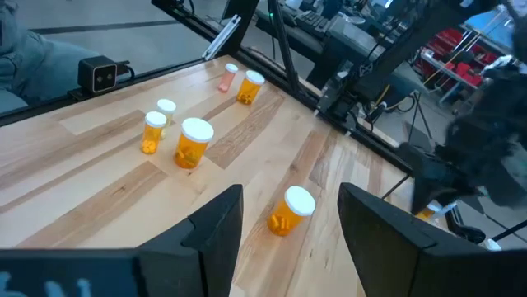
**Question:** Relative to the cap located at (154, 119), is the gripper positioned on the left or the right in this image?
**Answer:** Right

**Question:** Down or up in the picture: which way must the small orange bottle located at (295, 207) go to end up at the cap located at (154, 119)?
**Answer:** Up

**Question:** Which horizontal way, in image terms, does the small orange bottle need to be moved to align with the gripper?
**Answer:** Left

